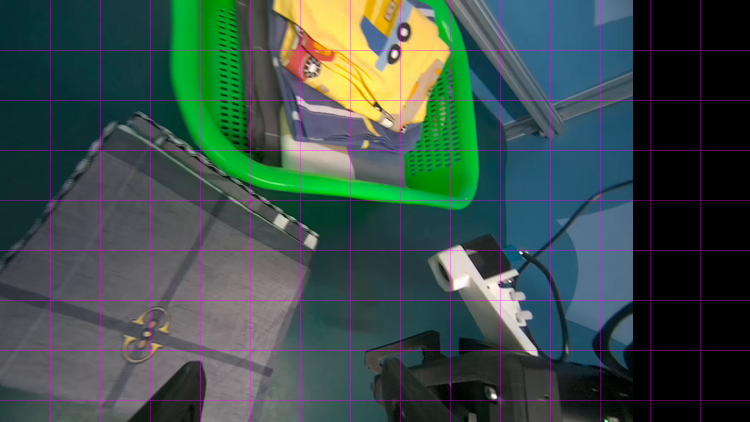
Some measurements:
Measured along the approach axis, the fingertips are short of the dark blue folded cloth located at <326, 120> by 20.0 cm.
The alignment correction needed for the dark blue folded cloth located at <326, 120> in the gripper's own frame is 3.2 cm right and 6.0 cm up.
